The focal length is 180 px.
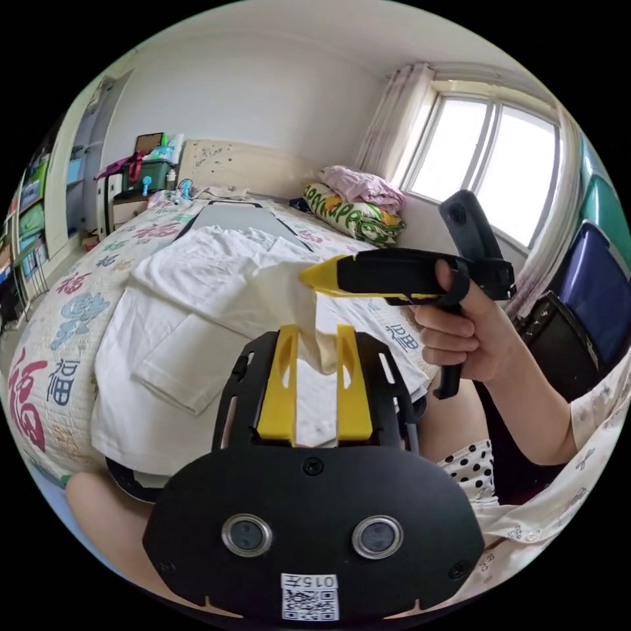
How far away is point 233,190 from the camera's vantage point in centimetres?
218.9

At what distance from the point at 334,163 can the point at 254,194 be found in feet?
5.214

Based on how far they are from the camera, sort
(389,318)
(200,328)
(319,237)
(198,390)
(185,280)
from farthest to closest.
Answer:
(319,237) → (389,318) → (185,280) → (200,328) → (198,390)

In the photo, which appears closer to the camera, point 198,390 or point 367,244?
point 198,390

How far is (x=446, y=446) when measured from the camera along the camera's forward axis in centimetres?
42.9

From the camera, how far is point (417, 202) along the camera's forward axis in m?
1.946

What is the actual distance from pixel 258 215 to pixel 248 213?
121mm

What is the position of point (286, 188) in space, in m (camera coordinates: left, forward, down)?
(0.567, 2.745, -2.359)

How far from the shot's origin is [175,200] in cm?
148.8

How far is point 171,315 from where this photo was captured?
0.386 m

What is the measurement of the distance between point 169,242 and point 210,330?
0.754 m

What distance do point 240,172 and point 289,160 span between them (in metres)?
0.865

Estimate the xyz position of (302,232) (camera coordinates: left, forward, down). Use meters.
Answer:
(0.137, 1.397, -0.730)

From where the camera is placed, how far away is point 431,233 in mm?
1904

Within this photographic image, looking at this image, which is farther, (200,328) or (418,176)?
(418,176)

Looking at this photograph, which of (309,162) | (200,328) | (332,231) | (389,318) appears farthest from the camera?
(309,162)

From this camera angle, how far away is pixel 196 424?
0.806 ft

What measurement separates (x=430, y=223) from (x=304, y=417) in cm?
255.5

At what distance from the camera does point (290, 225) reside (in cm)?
150.7

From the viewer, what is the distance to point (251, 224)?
1.188 metres

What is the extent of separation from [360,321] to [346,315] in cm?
5.4

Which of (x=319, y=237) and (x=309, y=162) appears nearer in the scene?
(x=319, y=237)

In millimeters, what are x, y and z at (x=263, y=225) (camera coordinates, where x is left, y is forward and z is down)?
(408, 1210, -705)
